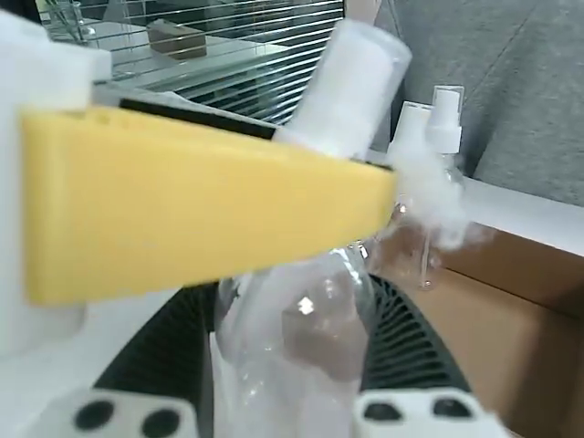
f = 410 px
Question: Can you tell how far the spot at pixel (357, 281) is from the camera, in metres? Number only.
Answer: 0.112

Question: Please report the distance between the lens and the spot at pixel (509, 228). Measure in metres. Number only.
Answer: 0.387

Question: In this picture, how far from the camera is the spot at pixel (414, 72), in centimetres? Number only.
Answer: 46.8

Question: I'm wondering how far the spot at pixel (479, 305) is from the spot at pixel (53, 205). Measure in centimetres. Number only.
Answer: 30.0

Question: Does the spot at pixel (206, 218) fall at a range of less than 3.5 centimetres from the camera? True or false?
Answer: False

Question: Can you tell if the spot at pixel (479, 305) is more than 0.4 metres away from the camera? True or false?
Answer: False

